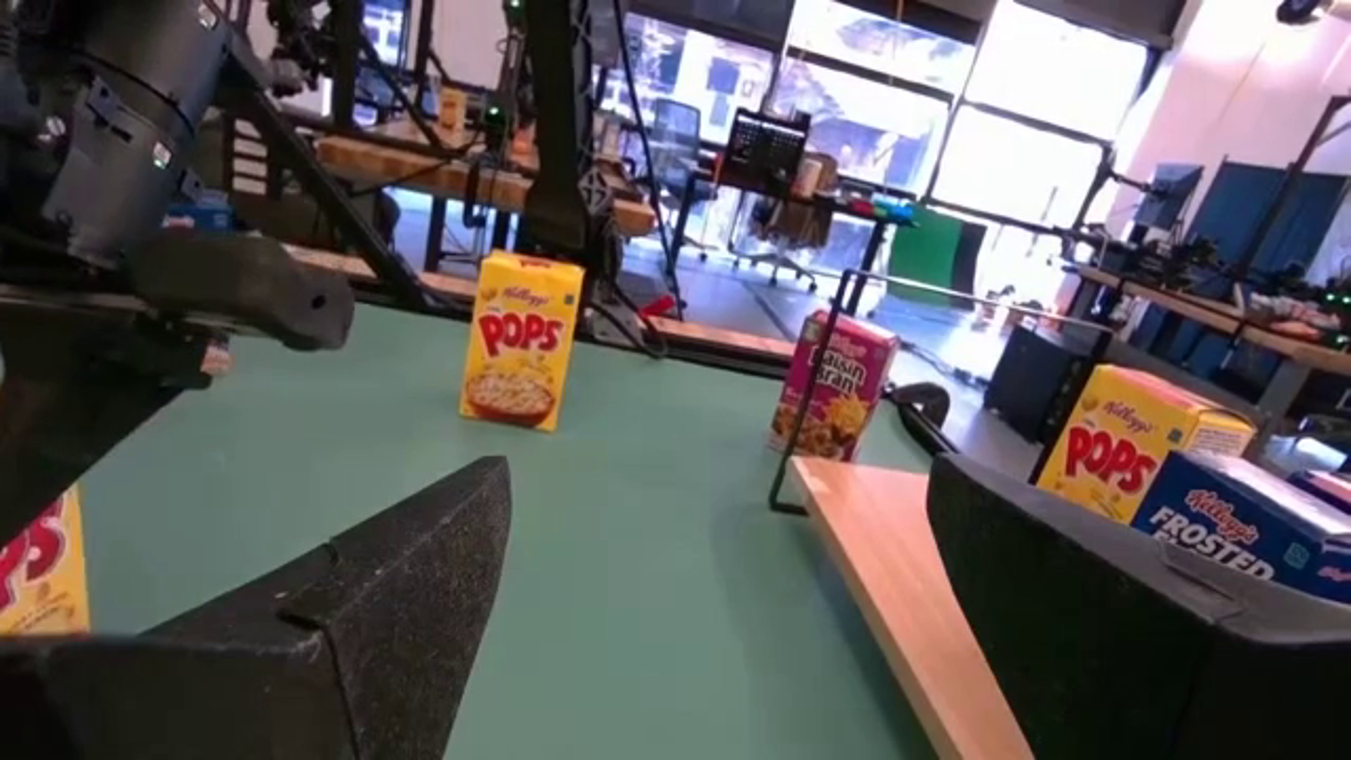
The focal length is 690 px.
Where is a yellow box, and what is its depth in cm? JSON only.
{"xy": [528, 298], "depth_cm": 54.8}
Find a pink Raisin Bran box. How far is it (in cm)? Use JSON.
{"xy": [860, 351], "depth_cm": 58.0}
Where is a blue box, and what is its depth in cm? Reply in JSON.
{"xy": [1221, 507], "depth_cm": 27.6}
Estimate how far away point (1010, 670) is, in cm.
8.6
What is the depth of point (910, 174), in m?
4.107
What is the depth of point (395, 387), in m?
0.611
